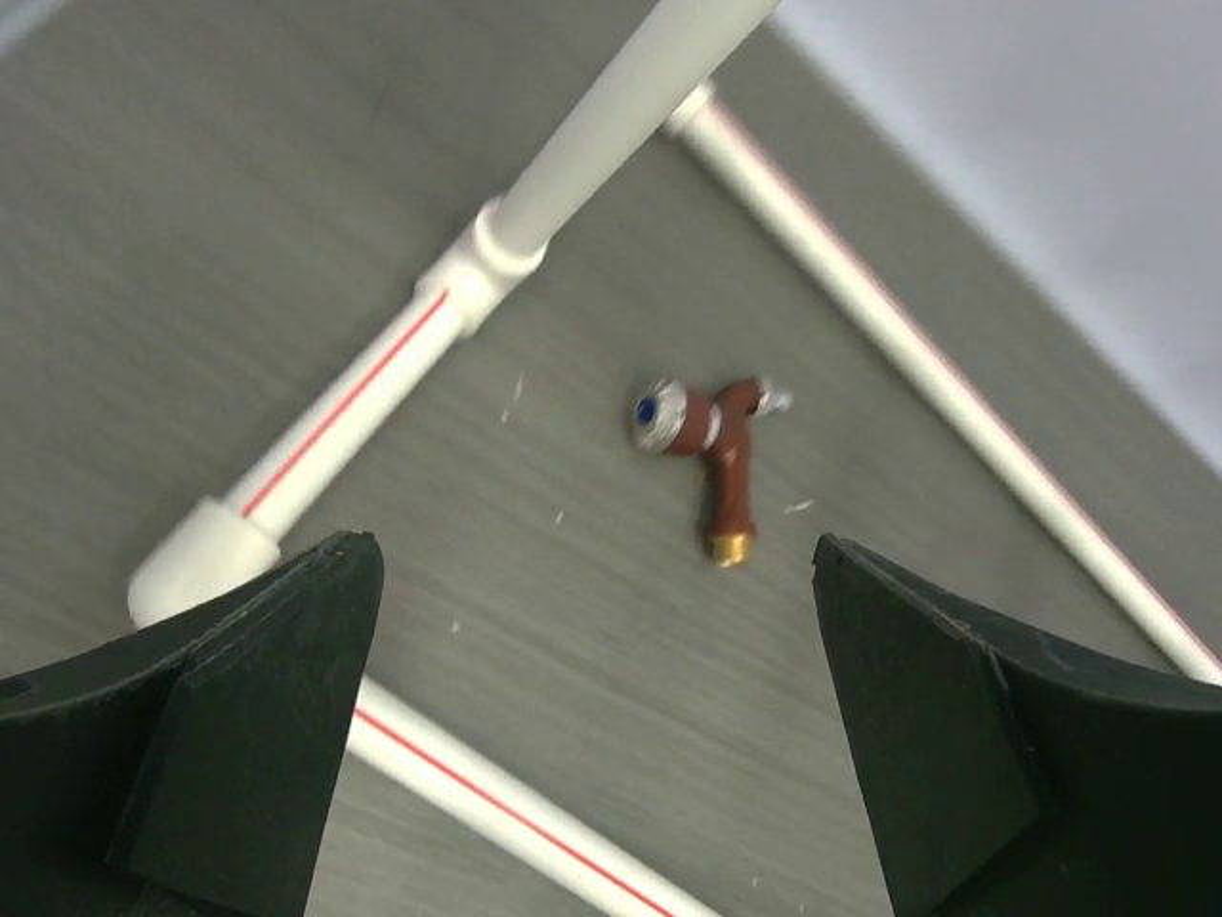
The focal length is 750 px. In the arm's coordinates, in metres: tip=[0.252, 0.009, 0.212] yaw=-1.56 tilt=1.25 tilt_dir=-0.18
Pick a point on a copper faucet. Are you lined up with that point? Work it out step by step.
Copper faucet: at (676, 421)
Going straight down, the gripper lands at: (366, 636)
Gap right in the picture ~ 0.130 m
Gap up in the picture ~ 0.108 m
Picture right, in the arm's axes = (cos(yaw), sin(yaw)) = (cos(-1.56), sin(-1.56)) = (0.011, -1.000)
Picture up, in the arm's axes = (-sin(yaw), cos(yaw)) = (1.000, 0.011)
Move = gap right * picture right + gap up * picture up = 0.130 * (0.011, -1.000) + 0.108 * (1.000, 0.011) = (0.109, -0.129) m
Target = tip + move = (0.252, 0.009) + (0.109, -0.129) = (0.361, -0.120) m
Length of the move = sqrt(0.109**2 + (-0.129)**2) = 0.169 m
Lined up (within 0.02 m)? 0.169 >= 0.02, so no
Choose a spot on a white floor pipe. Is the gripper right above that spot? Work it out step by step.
White floor pipe: at (711, 132)
Going straight down, the gripper lands at: (366, 636)
Gap right in the picture ~ 0.162 m
Gap up in the picture ~ 0.301 m
Picture right, in the arm's axes = (cos(yaw), sin(yaw)) = (cos(-1.56), sin(-1.56)) = (0.011, -1.000)
Picture up, in the arm's axes = (-sin(yaw), cos(yaw)) = (1.000, 0.011)
Move = gap right * picture right + gap up * picture up = 0.162 * (0.011, -1.000) + 0.301 * (1.000, 0.011) = (0.303, -0.159) m
Target = tip + move = (0.252, 0.009) + (0.303, -0.159) = (0.555, -0.150) m
Length of the move = sqrt(0.303**2 + (-0.159)**2) = 0.342 m
Lined up (within 0.02 m)? 0.342 >= 0.02, so no
